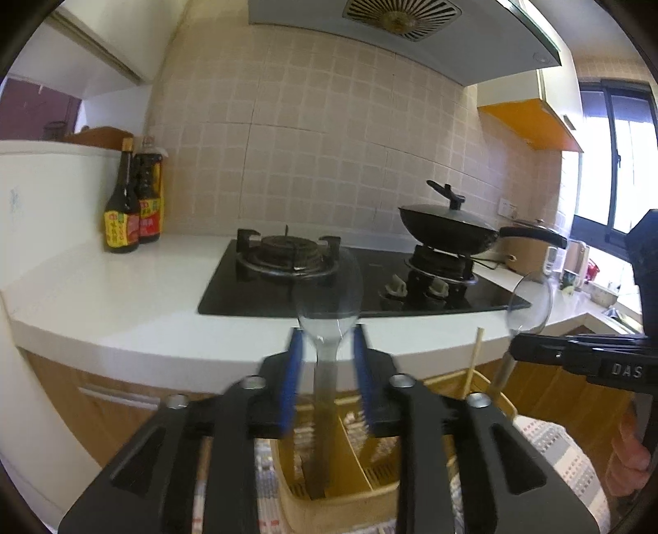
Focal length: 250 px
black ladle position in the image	black ladle not found
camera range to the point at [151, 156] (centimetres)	49.6
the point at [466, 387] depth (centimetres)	18.5
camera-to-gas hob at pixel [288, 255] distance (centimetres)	50.4
